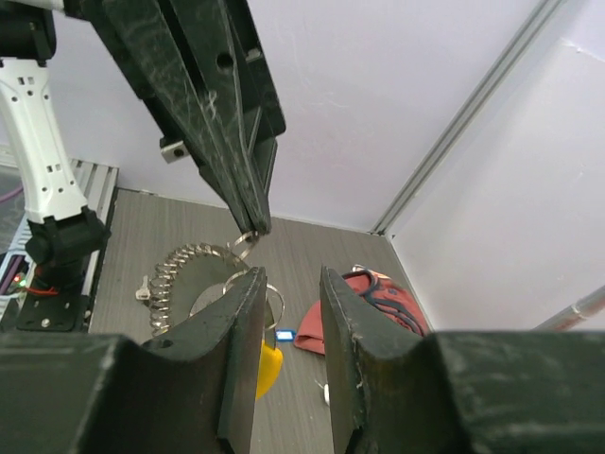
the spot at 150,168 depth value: 828 mm
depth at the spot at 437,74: 804 mm
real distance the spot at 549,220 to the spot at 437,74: 382 mm
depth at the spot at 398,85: 807 mm
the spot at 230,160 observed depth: 171 mm
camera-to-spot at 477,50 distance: 782 mm
